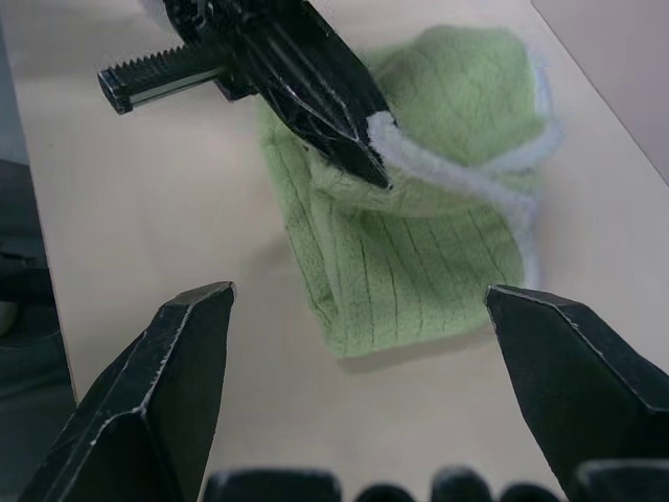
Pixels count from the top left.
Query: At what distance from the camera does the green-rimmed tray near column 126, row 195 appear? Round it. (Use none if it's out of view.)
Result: none
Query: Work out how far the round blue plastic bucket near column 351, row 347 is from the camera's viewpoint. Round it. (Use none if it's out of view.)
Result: none
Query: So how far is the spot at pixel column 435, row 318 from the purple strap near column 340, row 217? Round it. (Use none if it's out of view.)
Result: none
